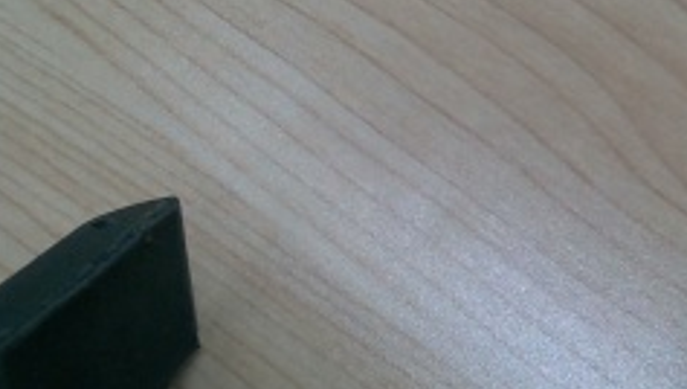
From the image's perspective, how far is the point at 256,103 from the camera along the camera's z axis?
11.8 cm

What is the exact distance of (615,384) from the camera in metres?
0.09

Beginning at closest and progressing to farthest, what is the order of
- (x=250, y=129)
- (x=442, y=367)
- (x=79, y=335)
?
(x=79, y=335) → (x=442, y=367) → (x=250, y=129)

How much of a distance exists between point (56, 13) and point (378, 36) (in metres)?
0.07

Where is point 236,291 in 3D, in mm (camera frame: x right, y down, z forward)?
(-16, 15, 103)

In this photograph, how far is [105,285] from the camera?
6.9 cm

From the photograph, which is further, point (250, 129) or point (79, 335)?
point (250, 129)

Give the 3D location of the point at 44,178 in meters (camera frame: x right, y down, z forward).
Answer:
(-0.050, -0.003, 0.117)

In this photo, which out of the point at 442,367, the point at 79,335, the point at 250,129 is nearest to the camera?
the point at 79,335

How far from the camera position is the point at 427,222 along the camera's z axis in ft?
0.34

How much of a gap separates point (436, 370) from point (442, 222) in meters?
0.02

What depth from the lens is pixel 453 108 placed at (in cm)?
11.2

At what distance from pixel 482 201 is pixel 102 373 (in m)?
0.06

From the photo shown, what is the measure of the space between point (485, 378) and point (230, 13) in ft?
0.28

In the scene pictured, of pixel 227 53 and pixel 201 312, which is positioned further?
pixel 227 53

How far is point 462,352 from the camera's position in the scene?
0.09 meters

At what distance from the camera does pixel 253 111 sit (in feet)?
0.39

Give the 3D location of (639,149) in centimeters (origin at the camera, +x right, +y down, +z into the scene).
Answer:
(5.1, -0.8, 10.3)

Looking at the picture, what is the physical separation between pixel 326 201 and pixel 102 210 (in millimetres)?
37

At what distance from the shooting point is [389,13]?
0.12m

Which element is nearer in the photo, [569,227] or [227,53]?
[569,227]

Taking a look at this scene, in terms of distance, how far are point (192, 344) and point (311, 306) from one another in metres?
0.02

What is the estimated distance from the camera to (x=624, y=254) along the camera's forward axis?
96 millimetres
